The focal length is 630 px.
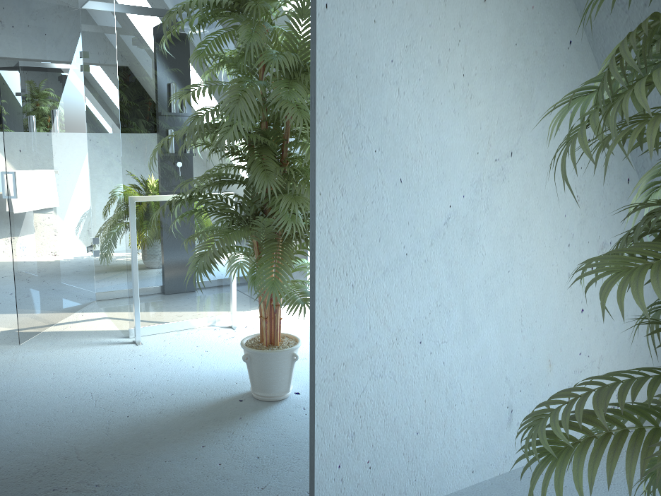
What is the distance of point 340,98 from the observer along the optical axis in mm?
1695

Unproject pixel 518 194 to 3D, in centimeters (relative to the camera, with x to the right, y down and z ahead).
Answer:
(64, -18, 211)

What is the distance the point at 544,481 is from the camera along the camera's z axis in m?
1.00

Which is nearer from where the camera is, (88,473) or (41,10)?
(41,10)

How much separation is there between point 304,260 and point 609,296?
138 cm

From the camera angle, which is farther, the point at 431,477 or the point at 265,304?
the point at 431,477

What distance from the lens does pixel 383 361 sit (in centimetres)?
191

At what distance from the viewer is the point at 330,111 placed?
1.68 metres

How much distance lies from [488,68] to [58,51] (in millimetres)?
1246

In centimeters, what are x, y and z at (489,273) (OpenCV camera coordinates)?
(53, 8, 209)

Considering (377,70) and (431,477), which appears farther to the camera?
(431,477)

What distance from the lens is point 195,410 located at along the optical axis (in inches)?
64.4

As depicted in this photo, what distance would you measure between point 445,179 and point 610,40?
786mm

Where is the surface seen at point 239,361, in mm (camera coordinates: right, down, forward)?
(-242, 303, 1679)

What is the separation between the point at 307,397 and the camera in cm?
181

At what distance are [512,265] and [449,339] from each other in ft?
1.15

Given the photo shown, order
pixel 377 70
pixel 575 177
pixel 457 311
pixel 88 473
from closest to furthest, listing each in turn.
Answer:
pixel 88 473
pixel 377 70
pixel 457 311
pixel 575 177

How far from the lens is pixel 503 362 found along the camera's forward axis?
7.20 feet

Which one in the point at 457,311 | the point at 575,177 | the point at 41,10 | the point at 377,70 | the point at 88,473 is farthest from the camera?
the point at 575,177

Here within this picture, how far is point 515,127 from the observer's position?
2051 millimetres

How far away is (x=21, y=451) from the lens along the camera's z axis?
143 centimetres

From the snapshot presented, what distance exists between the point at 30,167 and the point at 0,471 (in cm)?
68

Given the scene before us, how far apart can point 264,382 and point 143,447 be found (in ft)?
1.14
